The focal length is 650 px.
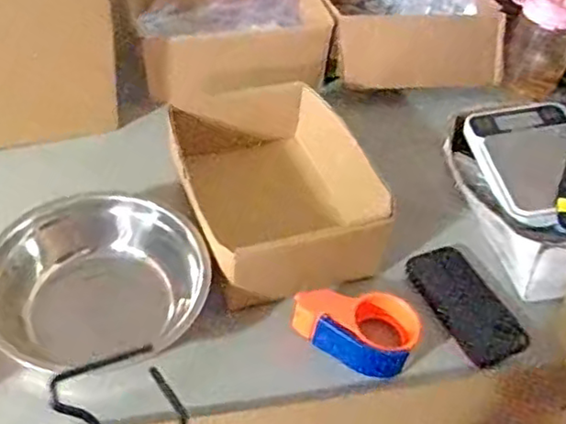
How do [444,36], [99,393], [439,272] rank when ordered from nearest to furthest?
1. [99,393]
2. [439,272]
3. [444,36]

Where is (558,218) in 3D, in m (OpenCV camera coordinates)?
(0.337, 0.007, 0.816)

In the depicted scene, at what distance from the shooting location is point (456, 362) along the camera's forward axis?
0.788 metres

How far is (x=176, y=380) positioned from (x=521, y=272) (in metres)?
0.464

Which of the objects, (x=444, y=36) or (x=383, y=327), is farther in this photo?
(x=444, y=36)

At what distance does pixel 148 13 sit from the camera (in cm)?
117.2

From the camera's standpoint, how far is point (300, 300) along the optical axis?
30.15 inches

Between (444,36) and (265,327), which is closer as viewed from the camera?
(265,327)

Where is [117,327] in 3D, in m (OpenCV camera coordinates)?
(-0.196, 0.136, 0.763)

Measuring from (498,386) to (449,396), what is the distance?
2.23 inches

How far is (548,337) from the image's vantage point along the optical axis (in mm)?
808

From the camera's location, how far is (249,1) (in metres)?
1.232

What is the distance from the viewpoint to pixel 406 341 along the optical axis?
0.740 metres

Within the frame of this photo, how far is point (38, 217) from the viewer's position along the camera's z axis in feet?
2.490

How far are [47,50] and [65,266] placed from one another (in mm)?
330

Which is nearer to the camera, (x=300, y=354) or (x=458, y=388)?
(x=458, y=388)

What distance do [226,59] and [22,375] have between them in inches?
23.00

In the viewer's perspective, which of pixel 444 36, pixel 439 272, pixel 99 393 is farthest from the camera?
pixel 444 36

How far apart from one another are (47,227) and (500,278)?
1.864 ft

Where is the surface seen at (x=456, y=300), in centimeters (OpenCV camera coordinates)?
(21.5, 11.0, 82.6)

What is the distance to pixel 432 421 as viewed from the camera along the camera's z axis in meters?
0.746

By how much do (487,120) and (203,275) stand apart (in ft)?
1.610

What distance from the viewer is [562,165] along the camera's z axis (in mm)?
867
